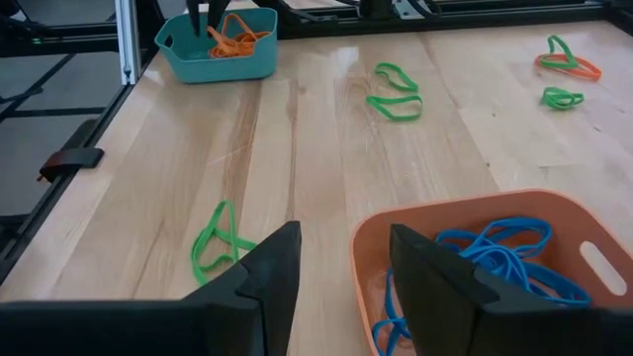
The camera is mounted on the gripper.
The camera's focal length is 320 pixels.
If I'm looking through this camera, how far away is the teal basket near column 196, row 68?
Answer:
About 0.414 m.
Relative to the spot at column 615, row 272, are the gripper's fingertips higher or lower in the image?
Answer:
Higher.
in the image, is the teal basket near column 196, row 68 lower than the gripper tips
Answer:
No.
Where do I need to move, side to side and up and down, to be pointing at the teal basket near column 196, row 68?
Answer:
Left: 0.169 m, up: 0.045 m.
